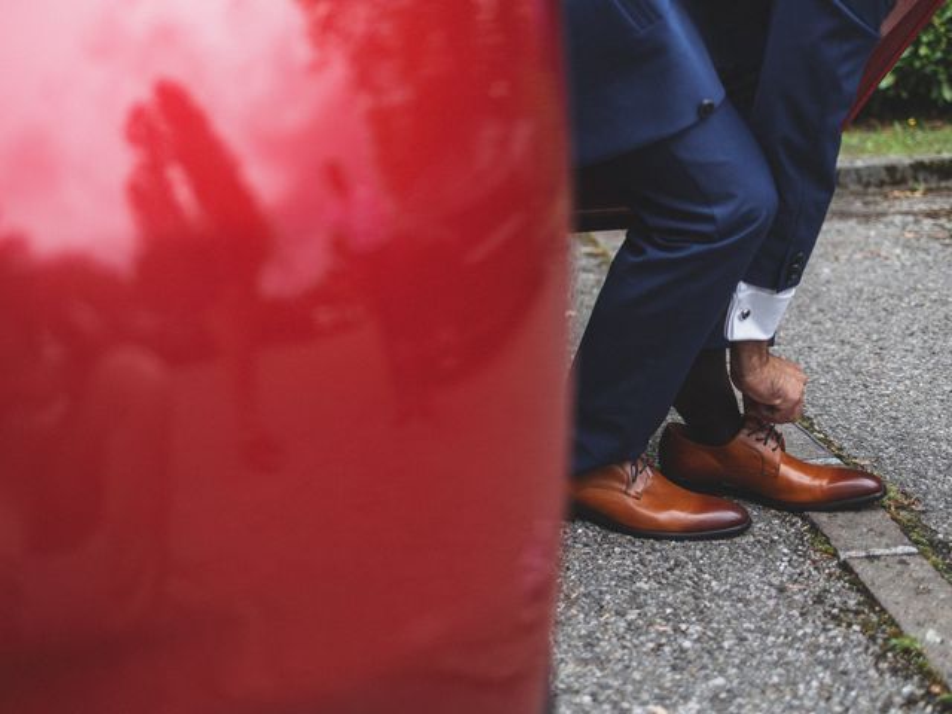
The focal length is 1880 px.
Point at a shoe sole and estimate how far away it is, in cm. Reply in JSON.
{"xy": [781, 505], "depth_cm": 250.5}
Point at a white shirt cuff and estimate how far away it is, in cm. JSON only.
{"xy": [756, 313], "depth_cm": 237.1}
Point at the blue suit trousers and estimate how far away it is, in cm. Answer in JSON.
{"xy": [668, 278], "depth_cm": 226.8}
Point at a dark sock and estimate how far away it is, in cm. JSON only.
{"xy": [710, 400], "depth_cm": 254.0}
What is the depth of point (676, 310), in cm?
228.4
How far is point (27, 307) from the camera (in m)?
1.442
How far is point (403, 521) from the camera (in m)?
1.536
